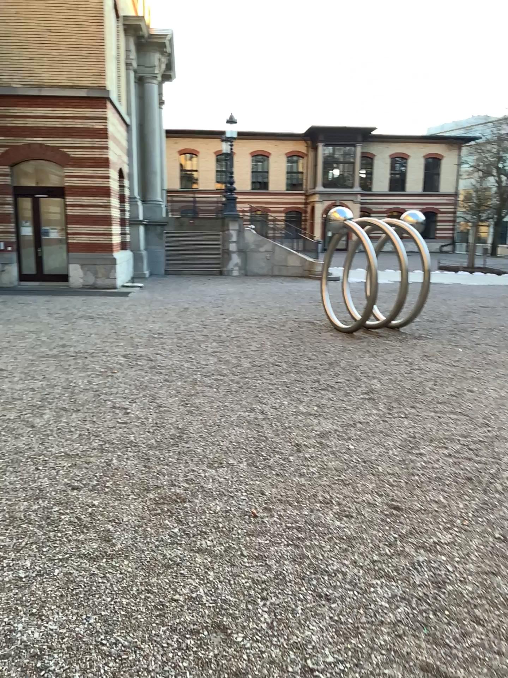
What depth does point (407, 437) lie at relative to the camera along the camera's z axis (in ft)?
15.3

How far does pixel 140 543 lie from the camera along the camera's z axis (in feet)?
9.82

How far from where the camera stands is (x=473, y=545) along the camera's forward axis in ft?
10.1

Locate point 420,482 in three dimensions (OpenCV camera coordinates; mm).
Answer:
(1150, 1030, 3848)

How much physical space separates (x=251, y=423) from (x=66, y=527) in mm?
2013

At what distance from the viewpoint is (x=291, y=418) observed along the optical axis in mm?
4961

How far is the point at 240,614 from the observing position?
8.11 feet

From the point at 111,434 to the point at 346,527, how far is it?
7.01ft

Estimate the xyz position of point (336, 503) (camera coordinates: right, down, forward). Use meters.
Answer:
(0.52, 1.07, 3.51)

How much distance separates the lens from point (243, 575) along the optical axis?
9.01 feet

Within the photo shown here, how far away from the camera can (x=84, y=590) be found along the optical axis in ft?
8.51

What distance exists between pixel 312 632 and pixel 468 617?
2.35 feet

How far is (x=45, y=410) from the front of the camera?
496cm

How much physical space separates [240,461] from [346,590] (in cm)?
156

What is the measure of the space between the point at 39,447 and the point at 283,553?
7.14ft

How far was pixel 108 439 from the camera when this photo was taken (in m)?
4.41

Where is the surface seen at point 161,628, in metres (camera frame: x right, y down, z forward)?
(-0.39, 1.25, 2.38)
